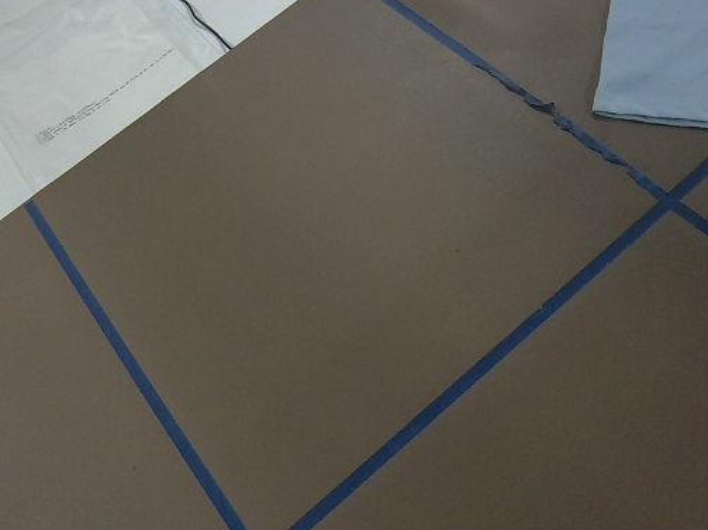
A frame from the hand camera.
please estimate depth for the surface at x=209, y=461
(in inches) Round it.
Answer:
19
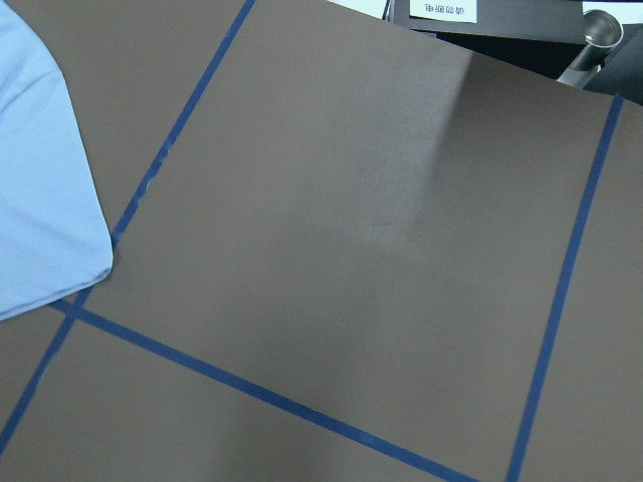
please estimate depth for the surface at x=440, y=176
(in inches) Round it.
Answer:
18
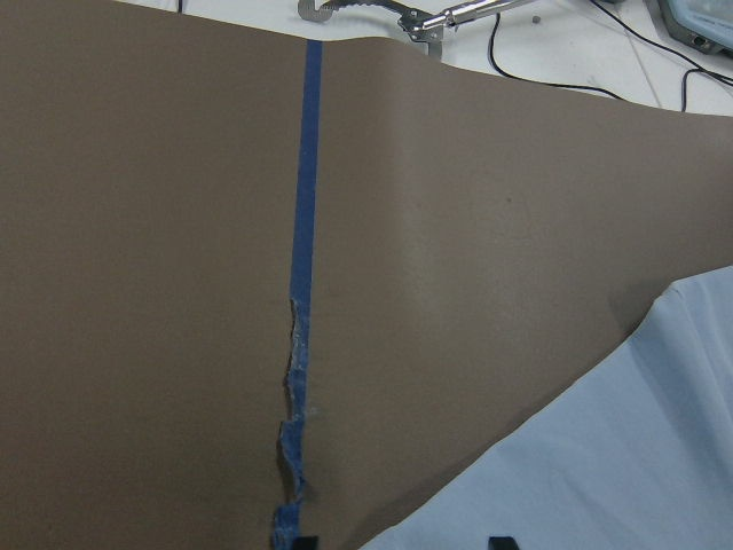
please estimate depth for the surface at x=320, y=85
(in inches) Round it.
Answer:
13
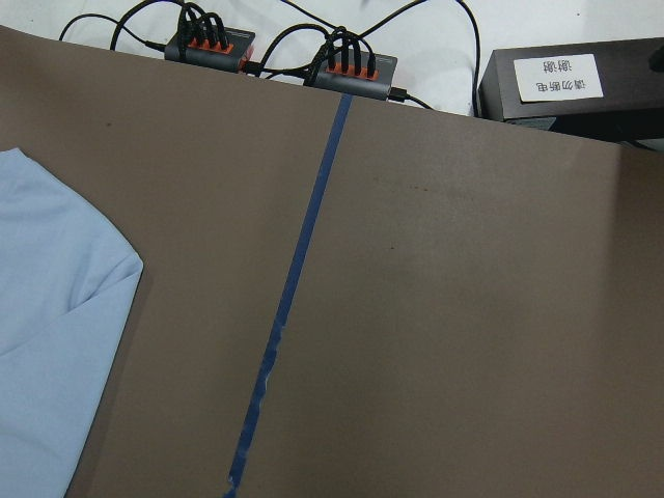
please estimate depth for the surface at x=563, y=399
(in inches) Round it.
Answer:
15
